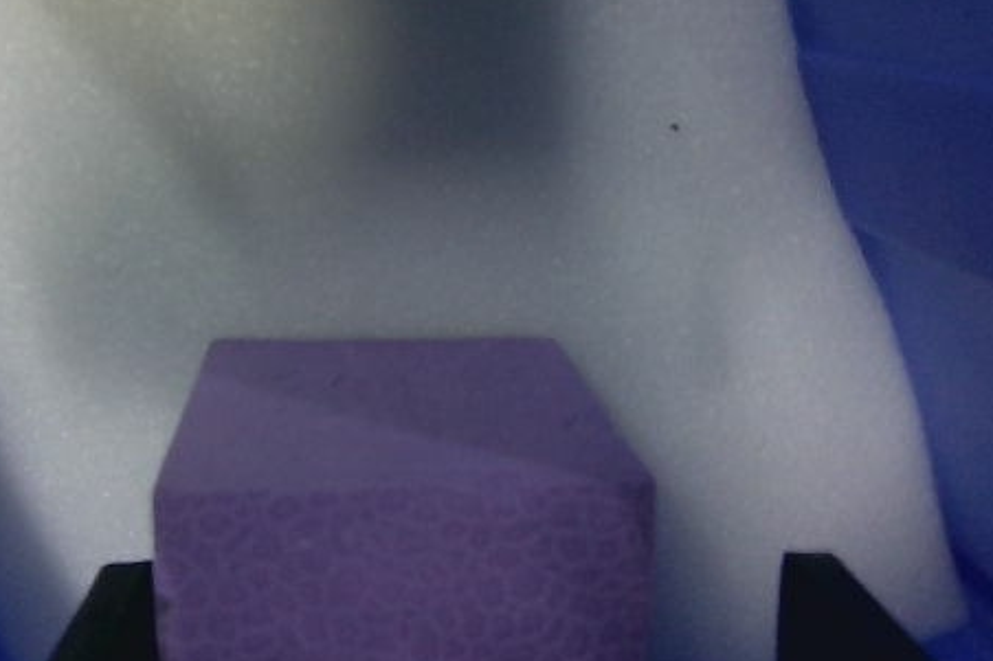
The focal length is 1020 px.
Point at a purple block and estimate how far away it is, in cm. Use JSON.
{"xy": [398, 534], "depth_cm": 12.3}
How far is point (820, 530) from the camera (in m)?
0.188
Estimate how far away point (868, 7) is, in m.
0.145
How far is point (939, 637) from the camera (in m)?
0.196
